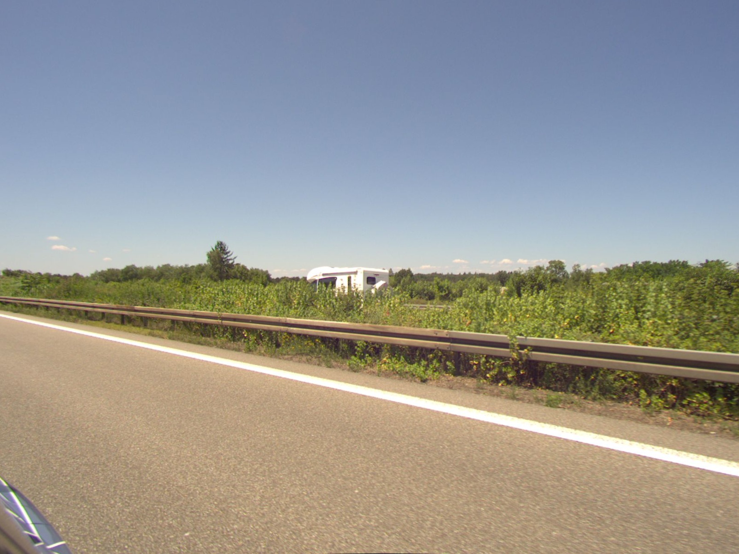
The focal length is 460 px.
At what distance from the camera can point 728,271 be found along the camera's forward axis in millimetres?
26650

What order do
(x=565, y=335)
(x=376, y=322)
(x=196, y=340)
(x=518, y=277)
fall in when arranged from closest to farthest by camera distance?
(x=565, y=335) < (x=376, y=322) < (x=196, y=340) < (x=518, y=277)

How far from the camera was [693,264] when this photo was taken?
91.6ft

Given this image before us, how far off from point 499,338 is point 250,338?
643cm

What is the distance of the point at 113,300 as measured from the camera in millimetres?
19442

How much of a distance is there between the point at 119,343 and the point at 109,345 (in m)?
0.32

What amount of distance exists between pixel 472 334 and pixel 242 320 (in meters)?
6.06

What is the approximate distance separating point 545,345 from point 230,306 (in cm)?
984

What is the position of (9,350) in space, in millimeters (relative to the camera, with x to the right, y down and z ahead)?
(-8163, 1618, 10729)

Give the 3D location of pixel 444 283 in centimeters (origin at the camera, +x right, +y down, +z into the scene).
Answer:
(663, 53, 4023)

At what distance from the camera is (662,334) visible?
17.4ft

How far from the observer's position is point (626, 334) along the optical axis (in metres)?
6.34

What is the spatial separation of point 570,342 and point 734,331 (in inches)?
70.1

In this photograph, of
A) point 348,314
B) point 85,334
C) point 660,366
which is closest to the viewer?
point 660,366

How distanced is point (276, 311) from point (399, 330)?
5127mm

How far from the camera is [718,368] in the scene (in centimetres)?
464

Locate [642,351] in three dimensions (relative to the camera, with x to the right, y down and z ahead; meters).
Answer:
(3.06, 0.81, 5.08)

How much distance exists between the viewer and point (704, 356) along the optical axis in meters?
4.68

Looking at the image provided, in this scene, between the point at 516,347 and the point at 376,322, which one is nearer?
the point at 516,347

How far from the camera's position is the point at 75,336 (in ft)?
43.9

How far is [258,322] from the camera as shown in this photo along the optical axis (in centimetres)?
1034

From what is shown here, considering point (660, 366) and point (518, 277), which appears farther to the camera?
point (518, 277)
